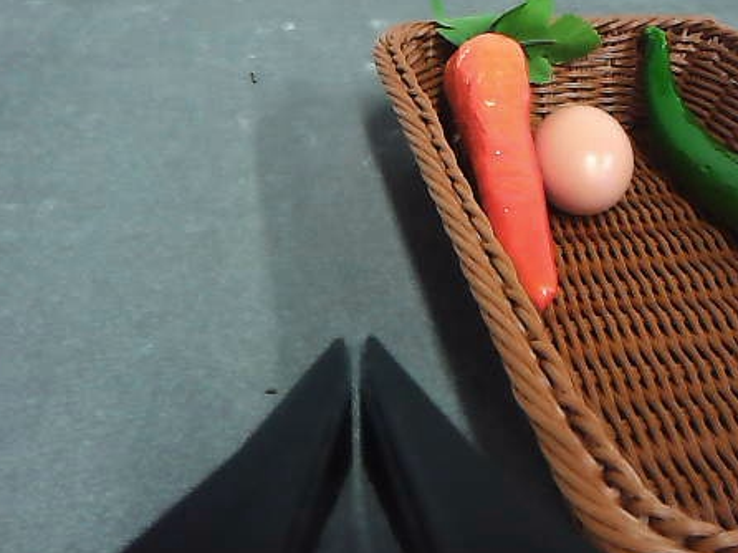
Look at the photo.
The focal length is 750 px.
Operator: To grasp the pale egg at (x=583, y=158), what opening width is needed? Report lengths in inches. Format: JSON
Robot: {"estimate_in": 1.6}
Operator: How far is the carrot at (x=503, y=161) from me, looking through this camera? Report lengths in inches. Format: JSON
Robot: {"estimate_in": 12.3}
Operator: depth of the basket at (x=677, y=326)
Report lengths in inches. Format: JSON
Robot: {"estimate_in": 11.2}
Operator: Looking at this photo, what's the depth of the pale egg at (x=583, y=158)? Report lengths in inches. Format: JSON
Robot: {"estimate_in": 12.5}
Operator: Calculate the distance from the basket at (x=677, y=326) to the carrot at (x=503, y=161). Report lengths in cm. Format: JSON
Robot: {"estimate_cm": 9.1}
